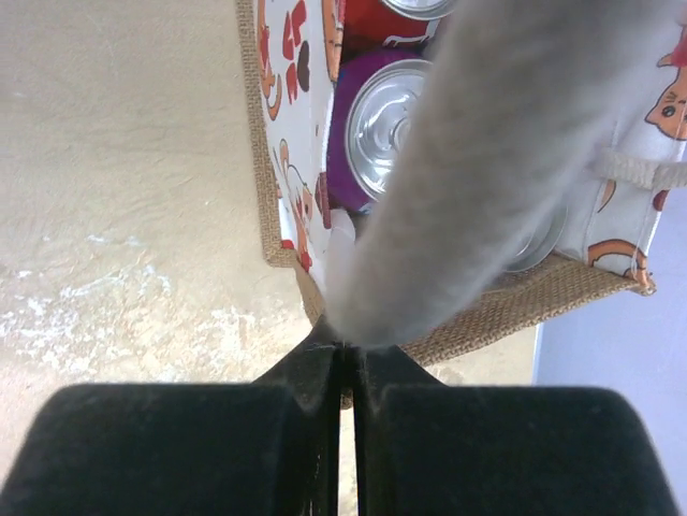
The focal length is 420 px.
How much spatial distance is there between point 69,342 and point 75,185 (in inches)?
3.47

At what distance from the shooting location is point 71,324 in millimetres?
233

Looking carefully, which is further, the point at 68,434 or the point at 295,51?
the point at 295,51

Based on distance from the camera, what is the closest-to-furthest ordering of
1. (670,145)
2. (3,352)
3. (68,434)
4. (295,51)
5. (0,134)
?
(68,434), (295,51), (670,145), (0,134), (3,352)

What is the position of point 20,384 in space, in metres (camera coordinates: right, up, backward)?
(-0.183, -0.067, -0.230)

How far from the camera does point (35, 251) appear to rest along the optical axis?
21.7 cm

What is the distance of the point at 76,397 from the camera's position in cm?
3.4

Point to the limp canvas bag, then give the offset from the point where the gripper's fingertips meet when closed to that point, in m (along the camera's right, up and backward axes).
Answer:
(505, 312), offset (0.065, -0.004, -0.025)

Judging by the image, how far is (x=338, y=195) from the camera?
6.35 inches

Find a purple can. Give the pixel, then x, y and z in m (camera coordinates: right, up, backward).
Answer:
(376, 118), at (0.009, 0.053, -0.154)

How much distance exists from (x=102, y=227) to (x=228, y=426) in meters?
0.232

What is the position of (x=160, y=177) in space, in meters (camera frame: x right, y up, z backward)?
(-0.105, 0.047, -0.231)

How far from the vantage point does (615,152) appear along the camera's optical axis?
17.9cm

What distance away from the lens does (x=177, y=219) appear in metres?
0.241

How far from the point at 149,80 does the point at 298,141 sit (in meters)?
0.122

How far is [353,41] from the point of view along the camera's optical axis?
0.150 meters

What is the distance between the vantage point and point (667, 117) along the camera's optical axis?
0.163m

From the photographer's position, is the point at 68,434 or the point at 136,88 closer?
the point at 68,434

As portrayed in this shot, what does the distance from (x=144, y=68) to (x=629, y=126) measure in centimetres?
23.1
